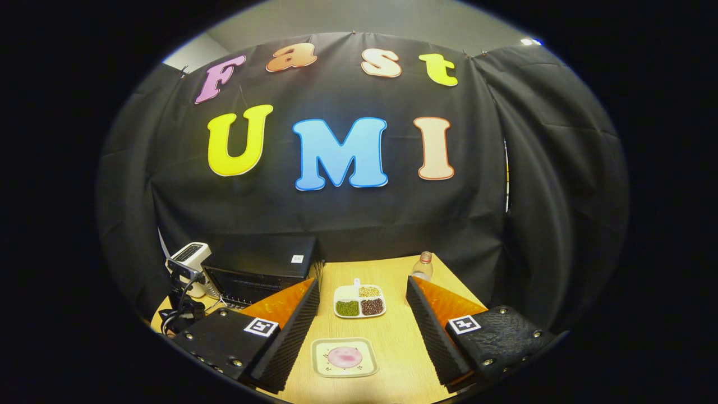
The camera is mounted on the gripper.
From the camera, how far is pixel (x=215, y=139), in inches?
Roughly 21.0 in.

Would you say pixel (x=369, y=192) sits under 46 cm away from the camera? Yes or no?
no

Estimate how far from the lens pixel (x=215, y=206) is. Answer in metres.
The camera is 0.596 m from pixel (x=215, y=206).

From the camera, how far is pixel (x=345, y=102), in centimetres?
That's 60.2 cm.

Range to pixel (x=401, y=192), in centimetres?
It's roughly 70.1 cm from the lens.

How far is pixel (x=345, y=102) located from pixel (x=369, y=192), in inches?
About 16.6 in, straight-line.

